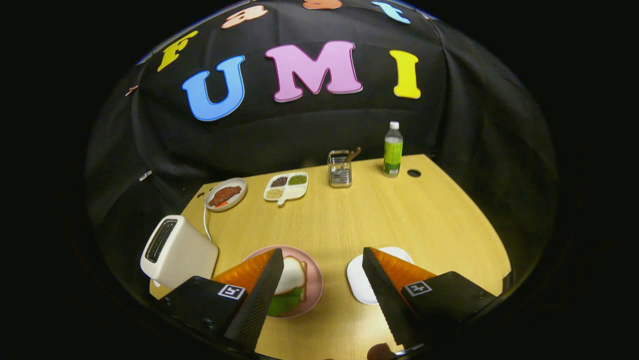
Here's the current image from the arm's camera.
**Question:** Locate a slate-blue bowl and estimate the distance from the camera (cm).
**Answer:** I can't tell, because I don't see any slate-blue bowl.

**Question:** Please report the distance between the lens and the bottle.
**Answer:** 47.7cm

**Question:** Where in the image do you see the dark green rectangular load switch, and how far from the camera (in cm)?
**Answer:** I can't see the dark green rectangular load switch here.

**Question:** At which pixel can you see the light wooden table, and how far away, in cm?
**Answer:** column 349, row 220, 41.6cm

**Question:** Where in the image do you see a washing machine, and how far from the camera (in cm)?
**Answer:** I can't find the washing machine in this picture.

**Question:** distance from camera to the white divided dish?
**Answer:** 56.4cm

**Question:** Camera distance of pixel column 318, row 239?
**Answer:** 37.6cm

